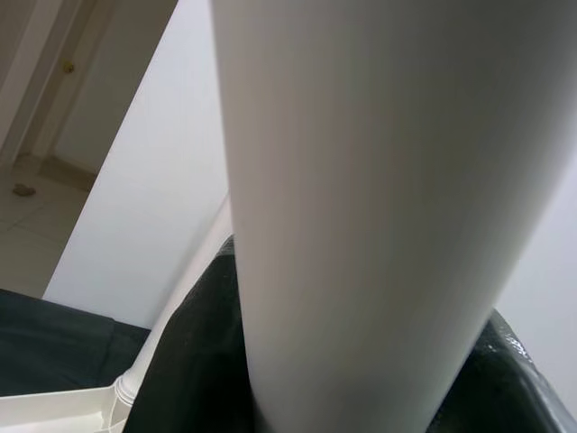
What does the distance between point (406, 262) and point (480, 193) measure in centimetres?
1.5

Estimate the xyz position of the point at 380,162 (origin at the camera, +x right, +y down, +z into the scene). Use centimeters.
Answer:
(1.3, -0.8, 5.3)

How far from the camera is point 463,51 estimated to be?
0.047 metres

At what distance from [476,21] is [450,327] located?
1.91 inches

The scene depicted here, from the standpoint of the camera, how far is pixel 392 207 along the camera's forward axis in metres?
0.055

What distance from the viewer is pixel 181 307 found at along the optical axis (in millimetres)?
66

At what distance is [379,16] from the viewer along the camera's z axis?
0.046m

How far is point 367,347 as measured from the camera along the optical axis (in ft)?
0.210

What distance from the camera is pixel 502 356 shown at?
6.6 cm

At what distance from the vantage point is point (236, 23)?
2.14 inches

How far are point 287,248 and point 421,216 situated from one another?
0.071ft

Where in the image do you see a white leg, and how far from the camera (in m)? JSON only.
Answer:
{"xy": [379, 207], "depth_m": 0.055}

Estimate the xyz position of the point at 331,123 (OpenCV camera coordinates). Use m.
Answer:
(0.006, -0.013, 0.052)

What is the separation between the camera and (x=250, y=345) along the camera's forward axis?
64mm

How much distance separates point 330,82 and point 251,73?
1.3cm
